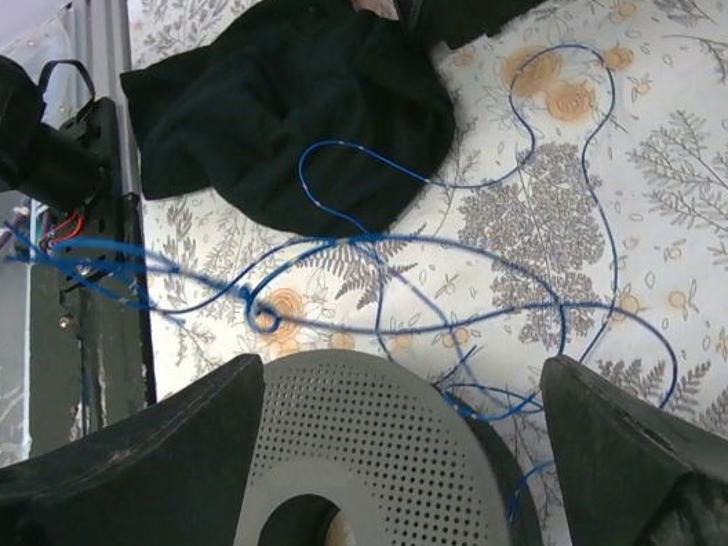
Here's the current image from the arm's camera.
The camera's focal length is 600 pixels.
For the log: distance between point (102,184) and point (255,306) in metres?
0.220
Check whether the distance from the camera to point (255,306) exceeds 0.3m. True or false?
true
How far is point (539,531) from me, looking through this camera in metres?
0.289
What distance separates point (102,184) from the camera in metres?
0.550
